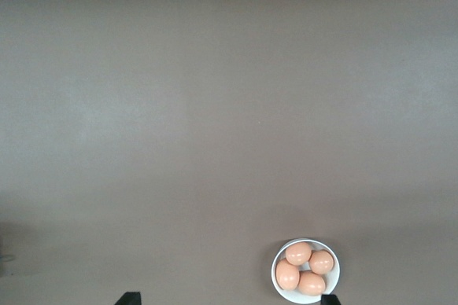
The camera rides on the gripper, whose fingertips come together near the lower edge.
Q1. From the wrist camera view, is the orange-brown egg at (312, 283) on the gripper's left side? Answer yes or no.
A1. No.

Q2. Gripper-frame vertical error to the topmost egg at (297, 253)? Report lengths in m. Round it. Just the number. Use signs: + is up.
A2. -0.09

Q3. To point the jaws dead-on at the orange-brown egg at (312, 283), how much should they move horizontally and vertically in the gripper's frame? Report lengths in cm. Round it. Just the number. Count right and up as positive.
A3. [11, -14]

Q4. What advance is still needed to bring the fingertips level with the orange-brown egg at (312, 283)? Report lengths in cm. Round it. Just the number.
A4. 34

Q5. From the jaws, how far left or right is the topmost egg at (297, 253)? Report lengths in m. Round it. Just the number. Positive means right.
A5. 0.09

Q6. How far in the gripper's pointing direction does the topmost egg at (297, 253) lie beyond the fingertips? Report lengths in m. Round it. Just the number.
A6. 0.34

